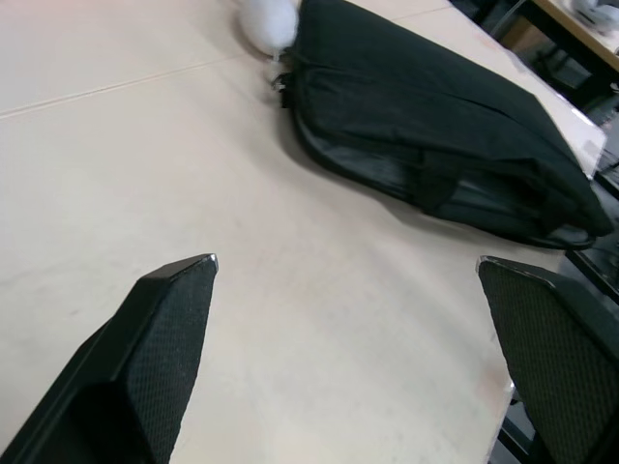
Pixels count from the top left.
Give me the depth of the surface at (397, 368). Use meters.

0.245 m.

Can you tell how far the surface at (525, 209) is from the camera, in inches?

14.0 in.

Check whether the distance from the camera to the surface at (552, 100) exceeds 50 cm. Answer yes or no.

Yes.

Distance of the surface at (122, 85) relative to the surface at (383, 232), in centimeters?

24.4 cm.

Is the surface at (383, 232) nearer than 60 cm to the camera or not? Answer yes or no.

Yes.

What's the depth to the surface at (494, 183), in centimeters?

34.5 cm.

